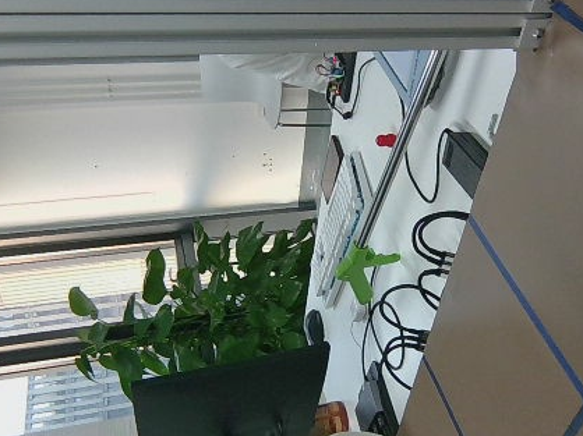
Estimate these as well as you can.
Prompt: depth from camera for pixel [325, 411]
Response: 150.0 centimetres

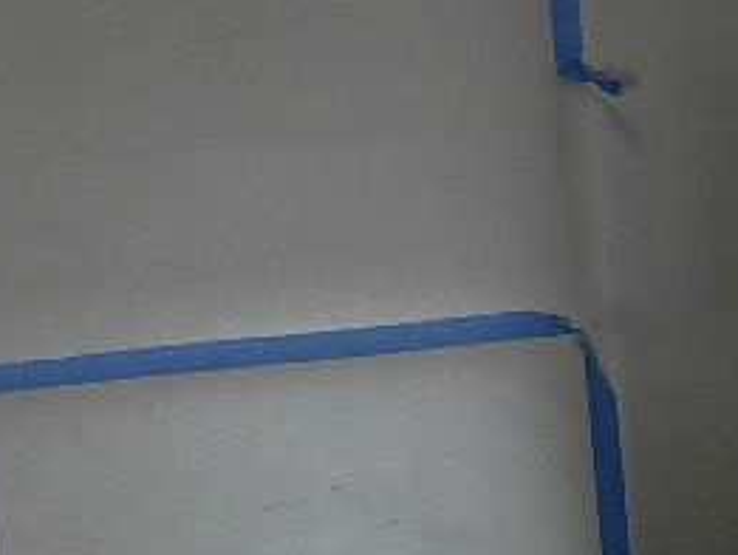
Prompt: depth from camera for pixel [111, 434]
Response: 48.4 centimetres

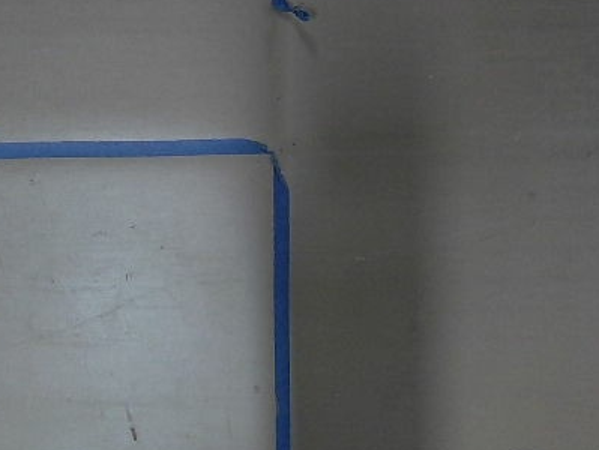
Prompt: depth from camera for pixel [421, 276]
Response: 46.3 centimetres

